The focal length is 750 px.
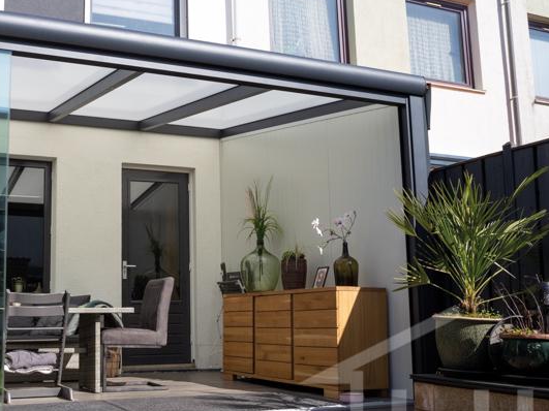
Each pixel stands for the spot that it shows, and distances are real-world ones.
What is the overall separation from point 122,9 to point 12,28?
9.27 ft

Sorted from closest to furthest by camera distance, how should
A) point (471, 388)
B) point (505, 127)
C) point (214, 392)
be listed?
point (471, 388), point (214, 392), point (505, 127)

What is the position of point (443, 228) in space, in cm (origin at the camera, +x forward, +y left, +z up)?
(505, -105, -15)

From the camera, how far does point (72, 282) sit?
298 inches

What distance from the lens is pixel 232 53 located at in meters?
5.18

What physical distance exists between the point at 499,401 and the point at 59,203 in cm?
491

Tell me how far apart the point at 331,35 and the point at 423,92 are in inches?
84.2

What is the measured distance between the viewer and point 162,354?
26.7ft

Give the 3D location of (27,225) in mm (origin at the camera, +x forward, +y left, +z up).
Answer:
(7635, 2627, -213)

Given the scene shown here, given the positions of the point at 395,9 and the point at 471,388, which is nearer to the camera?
the point at 471,388

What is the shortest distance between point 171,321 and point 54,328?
285 centimetres

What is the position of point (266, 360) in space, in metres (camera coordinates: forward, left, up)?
(6.93, 0.09, -1.43)

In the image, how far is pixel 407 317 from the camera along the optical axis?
6.02 metres

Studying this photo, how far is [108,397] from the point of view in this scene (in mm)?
5617

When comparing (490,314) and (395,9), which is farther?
(395,9)

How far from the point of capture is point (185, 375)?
773 cm

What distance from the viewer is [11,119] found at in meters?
7.47

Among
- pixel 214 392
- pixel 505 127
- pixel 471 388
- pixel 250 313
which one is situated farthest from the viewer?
pixel 505 127

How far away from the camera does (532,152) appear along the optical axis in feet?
17.2

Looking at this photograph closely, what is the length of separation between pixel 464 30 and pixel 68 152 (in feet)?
15.0

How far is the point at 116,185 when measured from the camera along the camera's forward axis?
26.1ft

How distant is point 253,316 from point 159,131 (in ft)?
7.86

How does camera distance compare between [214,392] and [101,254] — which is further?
[101,254]
